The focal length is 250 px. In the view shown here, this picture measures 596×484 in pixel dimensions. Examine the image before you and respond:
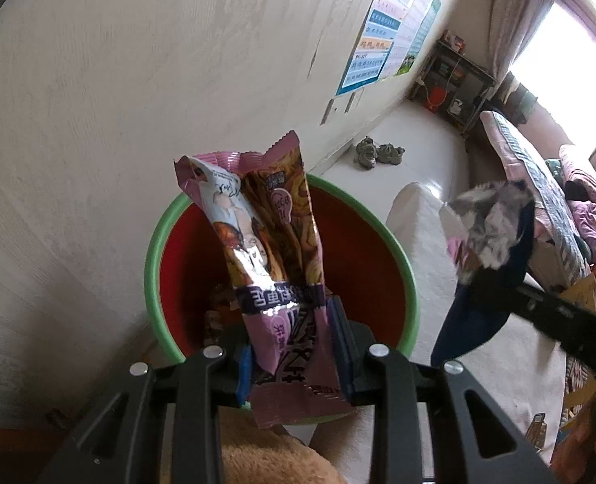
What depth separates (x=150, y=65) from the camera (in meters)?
0.167

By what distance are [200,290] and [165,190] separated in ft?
0.488

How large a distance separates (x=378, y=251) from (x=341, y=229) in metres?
0.055

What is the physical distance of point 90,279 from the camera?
0.840 ft

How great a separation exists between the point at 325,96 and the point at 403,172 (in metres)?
0.778

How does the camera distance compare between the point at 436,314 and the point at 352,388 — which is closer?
the point at 352,388

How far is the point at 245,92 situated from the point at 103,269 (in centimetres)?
32.8

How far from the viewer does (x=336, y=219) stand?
11.59 inches

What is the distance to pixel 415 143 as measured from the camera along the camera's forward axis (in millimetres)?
1426

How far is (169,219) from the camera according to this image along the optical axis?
0.193 metres

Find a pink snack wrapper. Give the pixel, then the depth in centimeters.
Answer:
(266, 246), 10.1 centimeters

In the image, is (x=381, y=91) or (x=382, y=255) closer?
(x=382, y=255)

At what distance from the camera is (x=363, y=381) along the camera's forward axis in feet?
0.219

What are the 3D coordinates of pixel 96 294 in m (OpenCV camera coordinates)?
(-0.299, 0.077, 0.279)

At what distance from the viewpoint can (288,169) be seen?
0.105 meters

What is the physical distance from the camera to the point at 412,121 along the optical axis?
1656 millimetres

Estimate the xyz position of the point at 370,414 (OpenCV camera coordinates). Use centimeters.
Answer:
(6.3, 14.9, 17.4)
